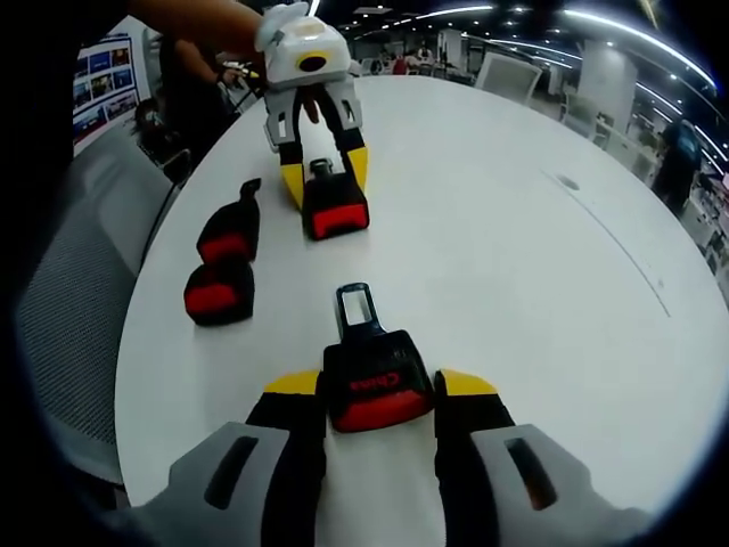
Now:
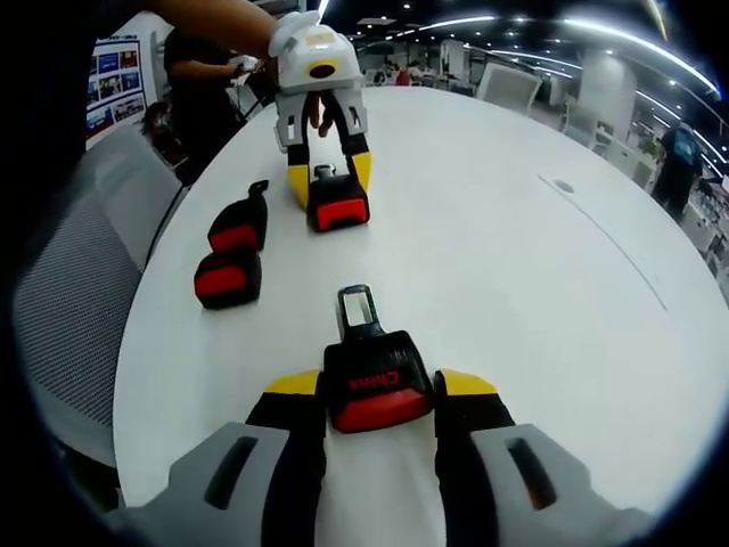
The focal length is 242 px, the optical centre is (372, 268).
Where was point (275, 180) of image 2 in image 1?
[267, 179]
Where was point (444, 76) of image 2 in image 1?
[442, 65]
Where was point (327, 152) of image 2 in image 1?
[323, 145]
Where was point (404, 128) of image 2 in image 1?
[403, 119]
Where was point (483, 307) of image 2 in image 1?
[488, 319]
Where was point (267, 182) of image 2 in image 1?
[259, 181]
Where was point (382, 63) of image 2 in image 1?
[378, 52]
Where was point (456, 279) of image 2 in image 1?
[460, 289]
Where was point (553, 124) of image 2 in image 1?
[552, 114]
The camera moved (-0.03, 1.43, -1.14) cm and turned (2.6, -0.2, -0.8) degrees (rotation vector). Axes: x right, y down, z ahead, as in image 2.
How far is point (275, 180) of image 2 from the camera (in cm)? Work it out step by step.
In image 1: (267, 179)
Lens distortion: too large to triangulate
Depth ≈ 30.2 cm
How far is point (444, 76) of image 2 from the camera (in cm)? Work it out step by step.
In image 1: (442, 65)
Lens distortion: too large to triangulate
Depth ≈ 323.2 cm
